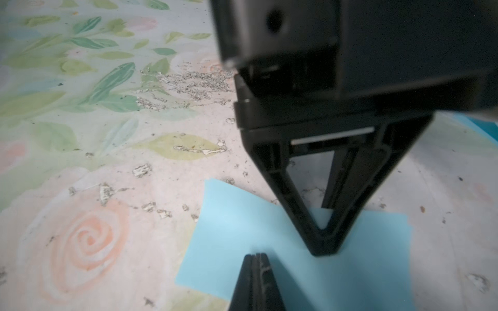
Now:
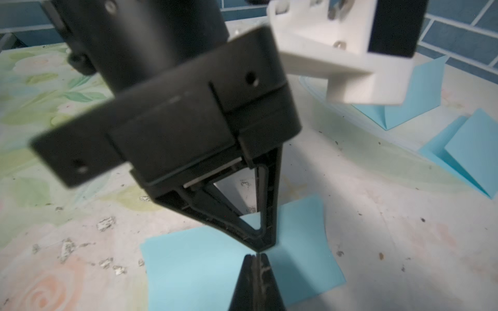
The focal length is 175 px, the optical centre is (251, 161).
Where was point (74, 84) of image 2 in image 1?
[79, 29]
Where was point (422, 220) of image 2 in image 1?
[460, 179]
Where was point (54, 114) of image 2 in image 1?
[63, 59]
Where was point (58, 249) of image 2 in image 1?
[96, 193]
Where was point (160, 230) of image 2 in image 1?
[200, 178]
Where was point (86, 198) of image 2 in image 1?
[116, 145]
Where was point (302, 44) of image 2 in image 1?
out of view
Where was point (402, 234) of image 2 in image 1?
[441, 190]
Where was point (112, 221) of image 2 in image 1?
[148, 168]
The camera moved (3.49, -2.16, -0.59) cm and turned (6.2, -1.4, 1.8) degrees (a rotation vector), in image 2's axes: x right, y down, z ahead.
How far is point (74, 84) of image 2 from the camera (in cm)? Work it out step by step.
In image 1: (79, 29)
Lens distortion: small, but non-square pixels can throw off triangulation
Depth by eye ~ 24.2 cm
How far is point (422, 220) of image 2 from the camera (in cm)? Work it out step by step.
In image 1: (460, 179)
Lens distortion: small
Without the rotation = (460, 179) rotated by (-6.2, 1.4, -1.8) degrees = (475, 192)
Disparity in x = 475 - 422 = 53 px
Pixels from centre = 475 - 251 = 224 px
Depth = (focal length * move right - pixels from centre * move ahead) / disparity = (175 * 3.49 - 224 * (-0.59)) / 53 = (610.75 - (-132.16)) / 53 = 742.91 / 53 = 14.0 cm
